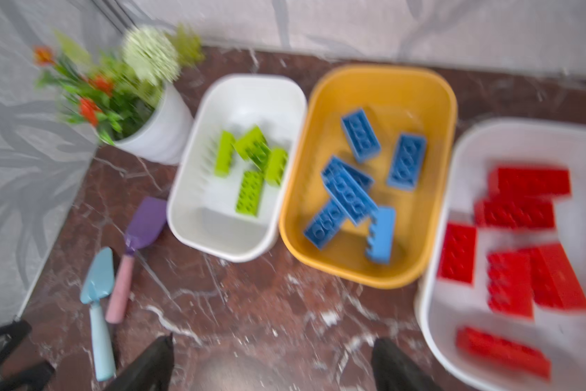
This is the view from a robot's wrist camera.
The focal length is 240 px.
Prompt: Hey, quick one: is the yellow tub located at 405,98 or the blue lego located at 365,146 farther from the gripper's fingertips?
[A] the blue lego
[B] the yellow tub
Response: B

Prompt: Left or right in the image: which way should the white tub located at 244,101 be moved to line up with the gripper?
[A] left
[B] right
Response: B

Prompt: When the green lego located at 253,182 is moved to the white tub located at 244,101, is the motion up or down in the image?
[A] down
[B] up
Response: B

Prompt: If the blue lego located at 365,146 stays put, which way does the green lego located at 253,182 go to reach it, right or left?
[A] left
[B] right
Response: B

